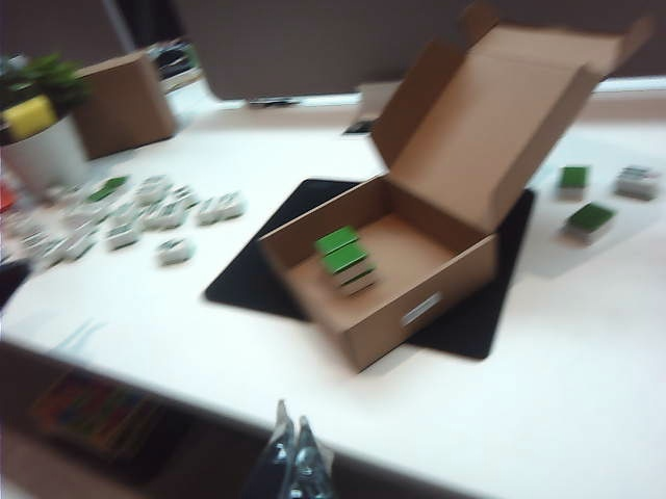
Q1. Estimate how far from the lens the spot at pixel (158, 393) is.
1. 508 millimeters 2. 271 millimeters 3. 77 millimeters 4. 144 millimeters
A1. 1.

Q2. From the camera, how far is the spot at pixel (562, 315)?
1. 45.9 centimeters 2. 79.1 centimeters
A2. 1.

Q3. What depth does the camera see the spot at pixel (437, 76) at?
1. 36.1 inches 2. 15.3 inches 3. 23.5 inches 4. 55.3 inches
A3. 3.

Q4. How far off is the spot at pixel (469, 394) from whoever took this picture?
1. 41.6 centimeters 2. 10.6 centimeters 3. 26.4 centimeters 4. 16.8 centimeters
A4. 1.

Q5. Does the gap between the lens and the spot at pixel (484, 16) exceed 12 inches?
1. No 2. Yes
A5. 2.

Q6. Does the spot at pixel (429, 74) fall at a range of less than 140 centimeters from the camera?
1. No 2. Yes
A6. 2.

